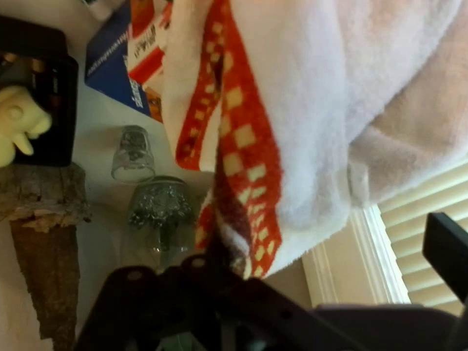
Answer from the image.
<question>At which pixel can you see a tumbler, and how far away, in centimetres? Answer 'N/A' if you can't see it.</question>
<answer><134, 153>, 43.7 centimeters</answer>
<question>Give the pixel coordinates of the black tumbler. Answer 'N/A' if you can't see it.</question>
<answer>N/A</answer>
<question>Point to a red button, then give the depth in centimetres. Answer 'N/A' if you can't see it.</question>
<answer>N/A</answer>
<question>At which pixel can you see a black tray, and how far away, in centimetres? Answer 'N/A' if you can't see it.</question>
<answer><69, 112>, 35.1 centimeters</answer>
